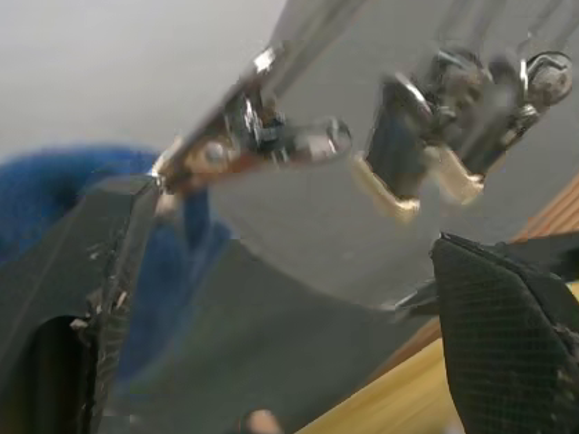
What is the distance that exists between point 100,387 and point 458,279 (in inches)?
2.42

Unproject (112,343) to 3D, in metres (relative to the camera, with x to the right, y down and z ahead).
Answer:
(-0.022, 0.016, 0.069)

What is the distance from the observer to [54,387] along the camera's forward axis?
0.209 feet

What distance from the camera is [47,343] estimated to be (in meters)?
0.06

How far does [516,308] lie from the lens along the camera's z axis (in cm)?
7.9

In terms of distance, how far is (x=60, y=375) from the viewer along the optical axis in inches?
2.51

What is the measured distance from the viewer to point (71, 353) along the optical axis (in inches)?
2.47

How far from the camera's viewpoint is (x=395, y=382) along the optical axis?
0.35m

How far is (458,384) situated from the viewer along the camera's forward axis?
0.296 feet

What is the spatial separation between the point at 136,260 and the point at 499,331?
0.177ft

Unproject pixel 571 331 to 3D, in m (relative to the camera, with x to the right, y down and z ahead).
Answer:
(0.036, 0.015, 0.072)

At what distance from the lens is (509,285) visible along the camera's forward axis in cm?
8.2

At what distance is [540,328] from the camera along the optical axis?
0.07m

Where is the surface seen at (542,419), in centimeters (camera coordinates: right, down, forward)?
(3.1, 2.5, 7.0)
